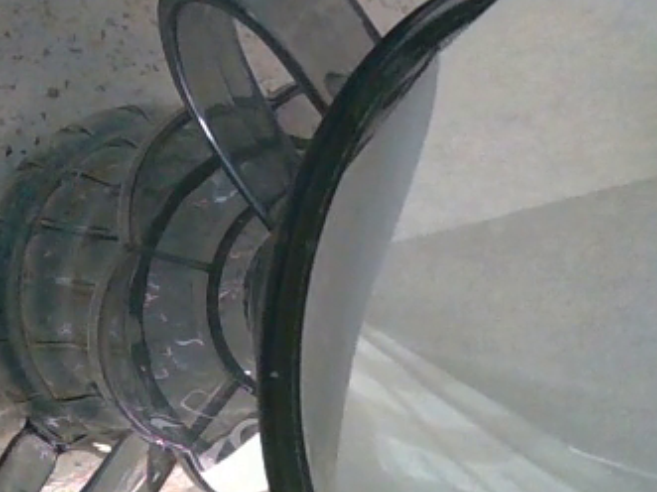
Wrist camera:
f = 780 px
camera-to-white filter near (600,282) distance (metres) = 0.124
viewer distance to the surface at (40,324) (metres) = 0.194
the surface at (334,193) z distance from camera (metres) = 0.082
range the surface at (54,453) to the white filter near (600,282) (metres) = 0.162
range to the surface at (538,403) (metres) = 0.122
